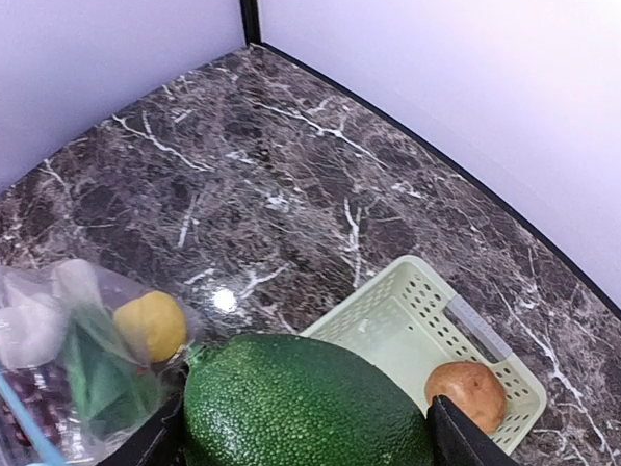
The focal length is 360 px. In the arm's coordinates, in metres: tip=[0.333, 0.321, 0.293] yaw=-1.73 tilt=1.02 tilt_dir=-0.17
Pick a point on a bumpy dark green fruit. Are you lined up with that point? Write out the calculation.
Bumpy dark green fruit: pixel (310, 402)
Going straight down, the gripper lands at: (311, 417)
Offset right in the picture ≈ -0.001 m
Offset up in the picture ≈ 0.002 m
Picture right, in the arm's axes = (cos(yaw), sin(yaw)) = (cos(-1.73), sin(-1.73)) = (-0.159, -0.987)
Picture up, in the arm's axes = (-sin(yaw), cos(yaw)) = (0.987, -0.159)
Move = offset right × picture right + offset up × picture up = -0.001 × (-0.159, -0.987) + 0.002 × (0.987, -0.159) = (0.002, 0.001) m
New position = tip + move = (0.333, 0.321) + (0.002, 0.001) = (0.335, 0.322) m
Distance to move = √(0.002² + 0.001²) = 0.002 m
Lined up (within 0.02 m)? 0.002 < 0.02, so yes
